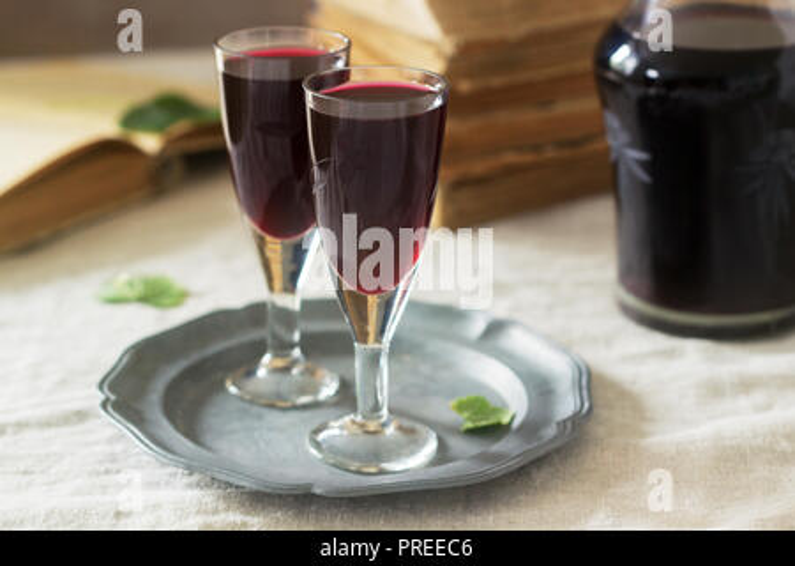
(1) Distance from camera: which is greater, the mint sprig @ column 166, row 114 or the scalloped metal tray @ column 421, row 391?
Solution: mint sprig
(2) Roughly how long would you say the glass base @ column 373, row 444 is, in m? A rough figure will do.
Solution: 0.05
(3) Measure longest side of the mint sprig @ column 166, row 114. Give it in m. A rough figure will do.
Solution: 0.05
